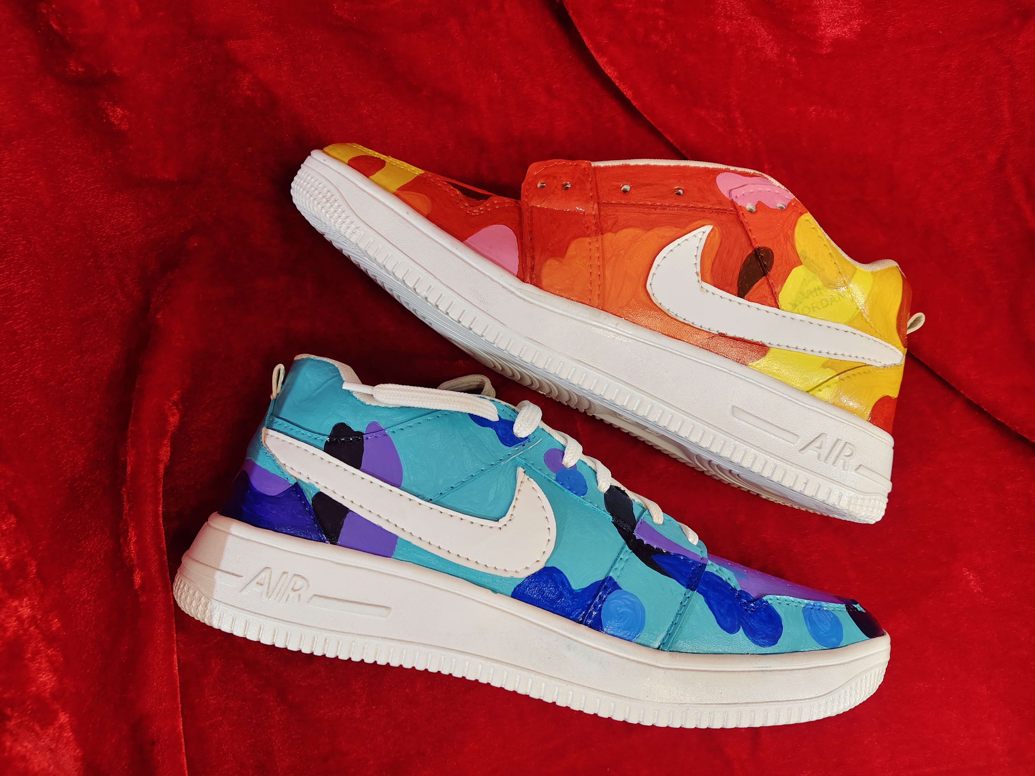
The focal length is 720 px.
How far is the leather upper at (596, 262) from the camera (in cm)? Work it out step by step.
Opposite edges: (325, 147), (900, 384)
Real span across the line of sight ≈ 26.9 cm
Span in the image = √((900 - 325)² + (384 - 147)²) = 622 px
Depth = focal length · real span / span in the image = 720 · 26.9 / 622 = 31.1 cm
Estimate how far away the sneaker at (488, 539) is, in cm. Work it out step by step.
Opposite edges: (208, 520), (888, 664)
Real span across the line of sight ≈ 28.1 cm
Span in the image = √((888 - 208)² + (664 - 520)²) = 695 px
Depth = focal length · real span / span in the image = 720 · 28.1 / 695 = 29.1 cm
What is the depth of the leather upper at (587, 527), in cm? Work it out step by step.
Opposite edges: (252, 435), (880, 627)
Real span across the line of sight ≈ 26.5 cm
Span in the image = √((880 - 252)² + (627 - 435)²) = 657 px
Depth = focal length · real span / span in the image = 720 · 26.5 / 657 = 29.0 cm
